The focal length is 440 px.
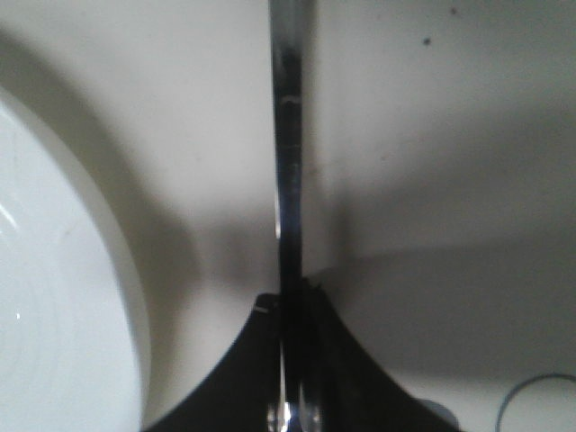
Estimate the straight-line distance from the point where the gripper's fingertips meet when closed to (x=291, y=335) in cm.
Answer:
0.3

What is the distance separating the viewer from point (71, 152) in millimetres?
127

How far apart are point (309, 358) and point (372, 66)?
7.0 cm

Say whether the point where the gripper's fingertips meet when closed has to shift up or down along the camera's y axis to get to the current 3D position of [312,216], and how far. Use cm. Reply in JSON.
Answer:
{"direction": "up", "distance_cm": 2.9}

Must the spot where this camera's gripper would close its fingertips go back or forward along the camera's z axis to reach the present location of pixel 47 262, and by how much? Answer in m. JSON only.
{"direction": "forward", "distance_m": 0.023}

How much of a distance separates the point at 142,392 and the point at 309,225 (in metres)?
0.07

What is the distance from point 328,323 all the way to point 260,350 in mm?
17

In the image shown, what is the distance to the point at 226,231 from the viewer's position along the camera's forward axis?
12.6 centimetres

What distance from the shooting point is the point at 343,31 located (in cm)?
10.7

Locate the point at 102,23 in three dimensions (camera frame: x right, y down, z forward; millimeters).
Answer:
(-48, -48, 118)

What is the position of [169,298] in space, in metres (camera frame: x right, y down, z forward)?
(-0.035, 0.028, 0.134)

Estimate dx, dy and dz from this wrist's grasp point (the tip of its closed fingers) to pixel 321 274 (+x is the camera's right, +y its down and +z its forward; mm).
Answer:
(7, -13, 6)

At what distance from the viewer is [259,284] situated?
0.13 m

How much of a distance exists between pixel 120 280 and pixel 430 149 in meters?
0.09

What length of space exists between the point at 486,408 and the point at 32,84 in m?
0.15

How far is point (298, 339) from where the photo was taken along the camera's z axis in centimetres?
11.7

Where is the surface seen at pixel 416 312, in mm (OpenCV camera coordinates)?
(35, 29, 120)

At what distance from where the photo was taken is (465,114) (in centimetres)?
10.6

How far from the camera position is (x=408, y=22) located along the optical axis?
0.10m

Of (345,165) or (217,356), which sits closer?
(345,165)

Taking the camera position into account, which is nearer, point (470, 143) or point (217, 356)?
point (470, 143)

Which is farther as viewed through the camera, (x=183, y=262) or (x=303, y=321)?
(x=183, y=262)

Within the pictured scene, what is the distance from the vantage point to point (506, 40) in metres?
0.10

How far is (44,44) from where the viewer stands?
12.2cm
